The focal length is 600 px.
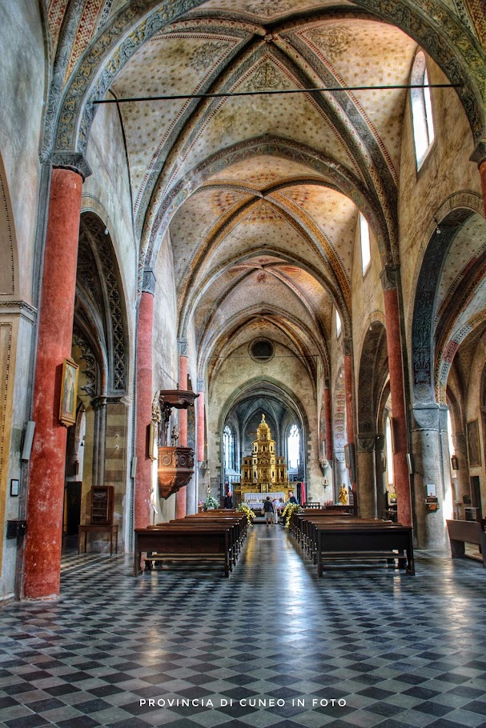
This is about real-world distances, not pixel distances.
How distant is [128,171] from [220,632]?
11954 millimetres

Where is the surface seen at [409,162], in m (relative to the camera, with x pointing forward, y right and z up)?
(14.76, 4.13, 4.99)

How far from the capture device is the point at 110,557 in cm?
1306

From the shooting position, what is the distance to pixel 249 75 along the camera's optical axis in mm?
14430

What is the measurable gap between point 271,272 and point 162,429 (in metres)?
12.3

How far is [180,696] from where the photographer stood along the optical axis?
13.3ft

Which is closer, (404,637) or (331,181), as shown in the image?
(404,637)

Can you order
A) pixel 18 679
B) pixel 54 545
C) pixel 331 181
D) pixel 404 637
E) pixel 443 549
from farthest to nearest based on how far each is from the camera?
1. pixel 331 181
2. pixel 443 549
3. pixel 54 545
4. pixel 404 637
5. pixel 18 679

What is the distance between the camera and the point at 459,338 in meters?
15.9

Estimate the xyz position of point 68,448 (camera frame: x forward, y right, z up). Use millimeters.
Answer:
(24500, -7187, -3478)

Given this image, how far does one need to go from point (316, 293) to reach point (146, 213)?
14.3 meters

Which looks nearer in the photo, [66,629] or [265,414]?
[66,629]

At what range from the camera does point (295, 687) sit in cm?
423

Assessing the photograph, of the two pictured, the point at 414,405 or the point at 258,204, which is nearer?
the point at 414,405

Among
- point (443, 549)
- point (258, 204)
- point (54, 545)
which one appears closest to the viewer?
point (54, 545)

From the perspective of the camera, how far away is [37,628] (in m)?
6.22

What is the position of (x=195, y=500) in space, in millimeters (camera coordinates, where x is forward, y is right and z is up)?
(29031, -2305, -6660)

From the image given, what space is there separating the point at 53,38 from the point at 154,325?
9543 millimetres

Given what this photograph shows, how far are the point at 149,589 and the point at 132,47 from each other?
896cm

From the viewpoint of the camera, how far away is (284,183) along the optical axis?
64.4ft

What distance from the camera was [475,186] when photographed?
10.9m

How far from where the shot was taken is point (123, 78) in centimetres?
1338

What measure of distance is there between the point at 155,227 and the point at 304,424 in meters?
24.2
